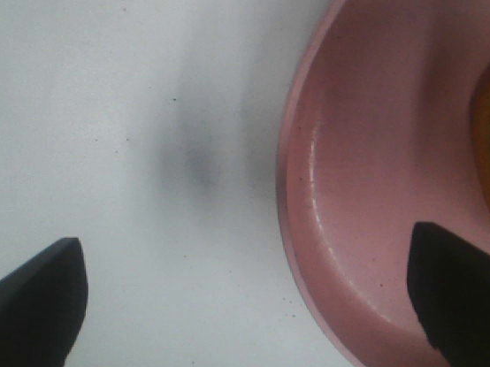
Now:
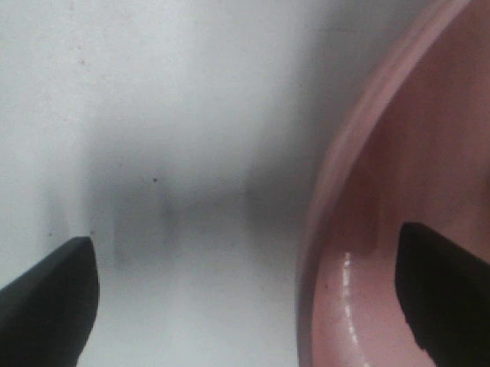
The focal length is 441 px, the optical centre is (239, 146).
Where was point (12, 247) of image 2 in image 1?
[68, 149]
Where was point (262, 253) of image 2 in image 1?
[253, 158]
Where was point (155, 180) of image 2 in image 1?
[174, 100]
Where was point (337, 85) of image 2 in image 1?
[307, 29]
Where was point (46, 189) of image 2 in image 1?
[95, 105]
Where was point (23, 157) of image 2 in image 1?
[79, 80]
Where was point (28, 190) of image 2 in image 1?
[82, 105]
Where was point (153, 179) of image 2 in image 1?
[173, 99]
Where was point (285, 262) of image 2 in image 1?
[270, 165]
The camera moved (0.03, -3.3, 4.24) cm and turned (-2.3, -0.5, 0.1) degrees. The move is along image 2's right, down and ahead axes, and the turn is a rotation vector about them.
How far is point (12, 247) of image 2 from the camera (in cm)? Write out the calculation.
Match in image 1: (68, 149)
Lens distortion: small
With the camera's turn undone = (68, 149) rotated by (2.3, 0.5, -0.1) degrees = (72, 132)
Shift in y = 132 - 247 = -115 px
Pixels from centre = 132 - 146 = -14 px
Depth = (focal length * move down - pixels from centre * move ahead) / shift = (441 * (-3.3) - (-14) * 4.24) / (-115) = (-1455.3 - (-59.36)) / (-115) = -1395.94 / (-115) = 12.1 cm
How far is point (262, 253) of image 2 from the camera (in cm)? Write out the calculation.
Match in image 1: (253, 158)
Lens distortion: small
With the camera's turn undone = (253, 158) rotated by (2.3, 0.5, -0.1) degrees = (257, 140)
Shift in y = 140 - 253 = -113 px
Pixels from centre = 140 - 146 = -6 px
Depth = (focal length * move down - pixels from centre * move ahead) / shift = (441 * (-3.3) - (-6) * 4.24) / (-113) = (-1455.3 - (-25.44)) / (-113) = -1429.86 / (-113) = 12.7 cm
